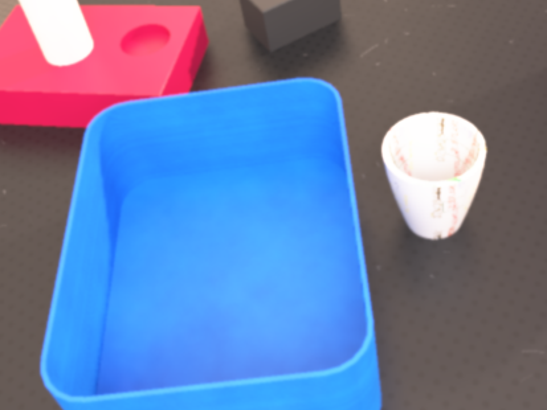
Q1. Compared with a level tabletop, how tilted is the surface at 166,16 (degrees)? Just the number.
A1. 0

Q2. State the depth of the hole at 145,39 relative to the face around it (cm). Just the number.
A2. 1

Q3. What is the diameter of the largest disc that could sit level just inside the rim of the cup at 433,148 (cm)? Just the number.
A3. 5

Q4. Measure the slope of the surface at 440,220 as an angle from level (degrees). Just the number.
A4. 78

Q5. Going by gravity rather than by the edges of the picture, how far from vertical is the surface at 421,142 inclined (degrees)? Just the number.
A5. 9

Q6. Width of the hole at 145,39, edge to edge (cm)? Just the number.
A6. 4

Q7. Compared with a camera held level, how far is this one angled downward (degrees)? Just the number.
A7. 49

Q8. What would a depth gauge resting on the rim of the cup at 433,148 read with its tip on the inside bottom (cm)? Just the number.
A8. 6

